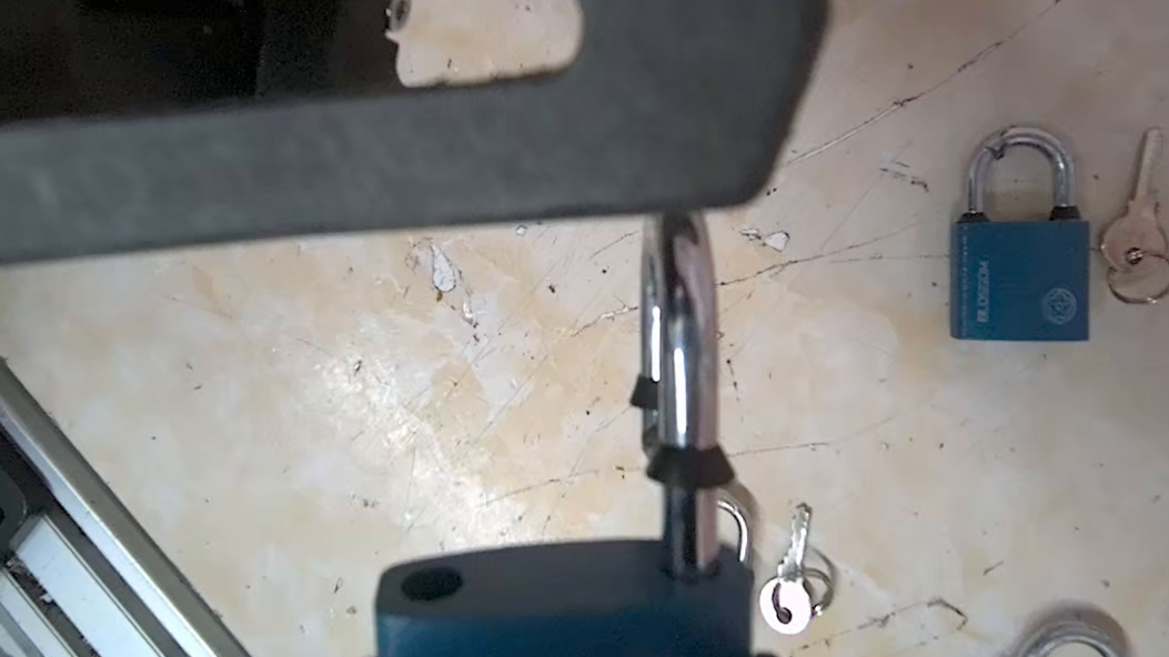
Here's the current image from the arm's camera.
To sit at the horizontal centre of the frame, the single key at (1137, 214) should move left.
To sit at the horizontal centre of the frame, the blue padlock at (1020, 281) should move left.
If the loose key at (787, 592) were picked up and set down at the single key at (1137, 214), it would have traveled across the image to the right.
The way the loose key at (787, 592) must go, vertically in the frame, to land at the single key at (1137, 214) is up.
Sliding the blue padlock at (1020, 281) over to the loose key at (787, 592) would move it in the image in this vertical direction: down.
